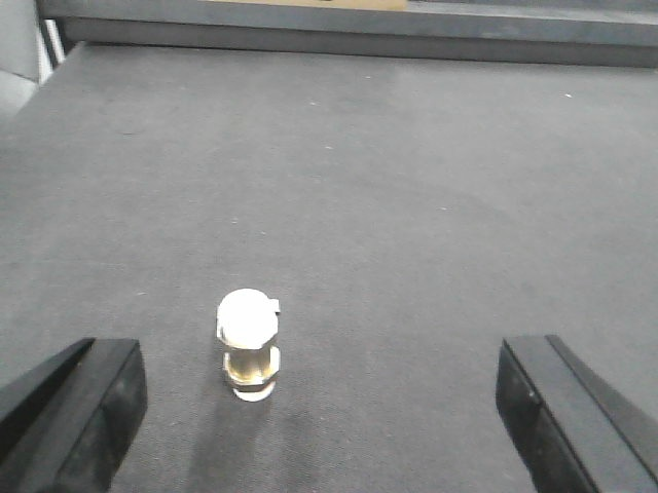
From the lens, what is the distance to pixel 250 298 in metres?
0.34

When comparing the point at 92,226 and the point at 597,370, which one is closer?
the point at 597,370

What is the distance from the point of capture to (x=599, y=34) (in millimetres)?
884

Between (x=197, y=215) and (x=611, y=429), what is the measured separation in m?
0.49

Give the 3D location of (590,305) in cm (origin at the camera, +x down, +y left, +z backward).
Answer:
(7.7, -25.9, -48.5)

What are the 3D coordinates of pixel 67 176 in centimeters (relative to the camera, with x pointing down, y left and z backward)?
(-5.4, 28.1, -57.7)

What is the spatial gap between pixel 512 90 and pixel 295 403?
25.38 inches

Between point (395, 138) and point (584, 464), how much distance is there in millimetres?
637

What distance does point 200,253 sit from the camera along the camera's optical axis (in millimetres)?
499

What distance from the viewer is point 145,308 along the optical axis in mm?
445

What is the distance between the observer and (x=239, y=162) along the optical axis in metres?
0.62

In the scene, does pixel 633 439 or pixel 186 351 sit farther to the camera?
pixel 186 351

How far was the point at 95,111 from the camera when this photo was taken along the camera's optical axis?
2.244 feet

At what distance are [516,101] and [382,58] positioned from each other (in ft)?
0.77

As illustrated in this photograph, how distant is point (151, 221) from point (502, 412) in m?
0.47

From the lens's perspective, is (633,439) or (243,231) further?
(243,231)

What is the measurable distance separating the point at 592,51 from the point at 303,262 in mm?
730

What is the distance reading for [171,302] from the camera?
452 mm

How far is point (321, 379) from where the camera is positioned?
407 millimetres

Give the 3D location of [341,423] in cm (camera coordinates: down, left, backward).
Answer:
(14.9, -1.9, -38.1)

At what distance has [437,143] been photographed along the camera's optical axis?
0.69m

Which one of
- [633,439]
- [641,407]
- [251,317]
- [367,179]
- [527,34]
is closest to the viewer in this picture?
[633,439]

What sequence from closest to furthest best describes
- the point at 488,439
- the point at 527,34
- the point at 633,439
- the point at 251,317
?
the point at 633,439, the point at 251,317, the point at 488,439, the point at 527,34
